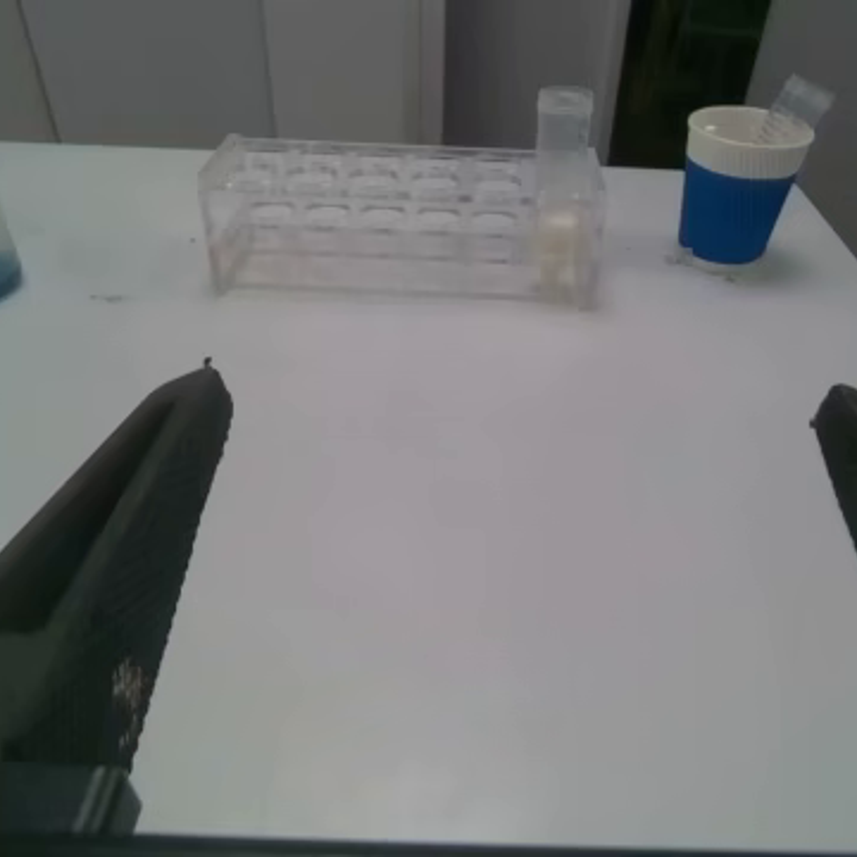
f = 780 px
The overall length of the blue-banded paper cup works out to 4.0 inches.
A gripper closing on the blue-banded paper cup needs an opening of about 2.5 inches.
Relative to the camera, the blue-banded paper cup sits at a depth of 18.5 inches.
